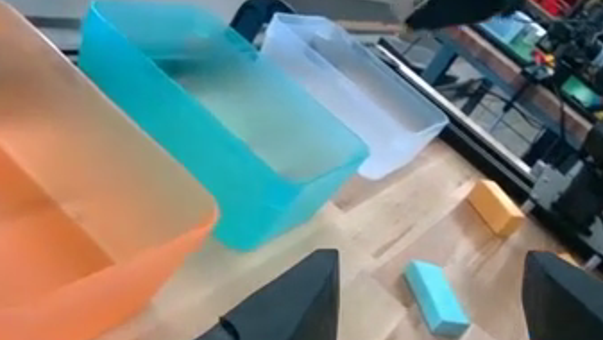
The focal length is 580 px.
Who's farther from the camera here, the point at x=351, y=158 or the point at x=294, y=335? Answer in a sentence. Between the point at x=351, y=158 and the point at x=294, y=335, the more distant from the lens is the point at x=351, y=158.
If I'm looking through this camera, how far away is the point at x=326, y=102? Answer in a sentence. The distance between the lens and the point at x=326, y=102 is 55.0 cm.
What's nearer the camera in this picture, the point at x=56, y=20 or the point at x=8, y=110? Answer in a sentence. The nearer to the camera, of the point at x=56, y=20 and the point at x=8, y=110, is the point at x=8, y=110.
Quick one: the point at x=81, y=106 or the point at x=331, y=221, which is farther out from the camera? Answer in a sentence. Between the point at x=81, y=106 and the point at x=331, y=221, the one that lies farther from the camera is the point at x=331, y=221.
